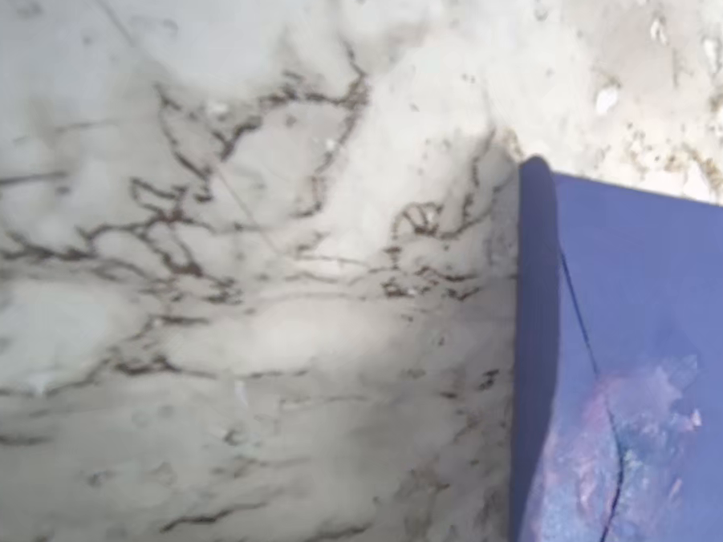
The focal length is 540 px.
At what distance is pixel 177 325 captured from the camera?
0.088 meters

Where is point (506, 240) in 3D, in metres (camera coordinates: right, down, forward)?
(0.028, -0.005, 0.099)

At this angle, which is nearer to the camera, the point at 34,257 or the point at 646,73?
the point at 34,257

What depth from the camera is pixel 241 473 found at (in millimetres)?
87

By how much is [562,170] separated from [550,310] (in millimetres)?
27

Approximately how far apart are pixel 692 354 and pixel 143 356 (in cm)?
10.1

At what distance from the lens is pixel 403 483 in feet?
0.300

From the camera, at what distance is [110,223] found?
0.287 feet

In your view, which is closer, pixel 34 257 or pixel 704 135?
pixel 34 257

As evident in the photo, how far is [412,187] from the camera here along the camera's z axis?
96mm

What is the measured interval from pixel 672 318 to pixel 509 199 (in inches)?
1.65

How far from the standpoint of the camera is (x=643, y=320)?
99 mm

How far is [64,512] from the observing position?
0.083 meters

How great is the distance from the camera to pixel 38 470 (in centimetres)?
8.3

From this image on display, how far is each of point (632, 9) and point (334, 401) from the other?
3.78 inches

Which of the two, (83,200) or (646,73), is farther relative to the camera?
(646,73)

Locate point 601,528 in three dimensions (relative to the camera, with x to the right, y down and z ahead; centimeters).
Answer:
(4.6, 4.7, 9.3)

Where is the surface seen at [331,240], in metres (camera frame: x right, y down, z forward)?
(-0.004, -0.004, 0.093)

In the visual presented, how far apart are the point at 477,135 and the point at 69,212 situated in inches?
2.49

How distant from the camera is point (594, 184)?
0.327 ft

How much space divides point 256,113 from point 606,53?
6.9cm
